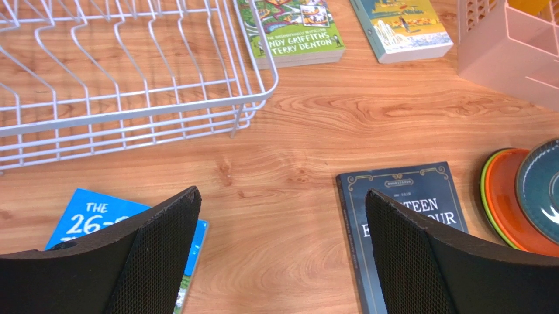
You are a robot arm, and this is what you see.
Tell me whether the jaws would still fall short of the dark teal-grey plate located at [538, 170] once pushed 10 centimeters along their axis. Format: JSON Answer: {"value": true}
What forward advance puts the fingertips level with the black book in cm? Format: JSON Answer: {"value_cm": 11.9}
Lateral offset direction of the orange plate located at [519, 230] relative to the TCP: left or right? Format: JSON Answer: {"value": "right"}
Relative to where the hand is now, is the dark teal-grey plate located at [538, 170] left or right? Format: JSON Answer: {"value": "right"}
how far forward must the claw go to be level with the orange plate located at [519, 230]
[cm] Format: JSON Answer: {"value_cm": 7.6}
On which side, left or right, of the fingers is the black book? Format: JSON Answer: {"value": "right"}
